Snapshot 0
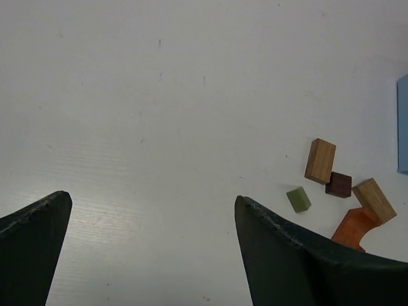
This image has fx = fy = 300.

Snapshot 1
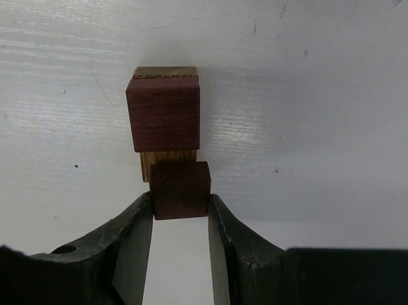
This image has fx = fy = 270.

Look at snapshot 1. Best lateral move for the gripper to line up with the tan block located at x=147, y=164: left.
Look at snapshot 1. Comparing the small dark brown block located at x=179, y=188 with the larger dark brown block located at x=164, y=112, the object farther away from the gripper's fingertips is the larger dark brown block.
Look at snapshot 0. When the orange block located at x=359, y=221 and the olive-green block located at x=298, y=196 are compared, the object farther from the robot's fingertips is the orange block.
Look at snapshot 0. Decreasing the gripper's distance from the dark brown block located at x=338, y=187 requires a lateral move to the right.
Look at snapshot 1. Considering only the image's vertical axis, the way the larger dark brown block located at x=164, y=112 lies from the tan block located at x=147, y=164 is up.
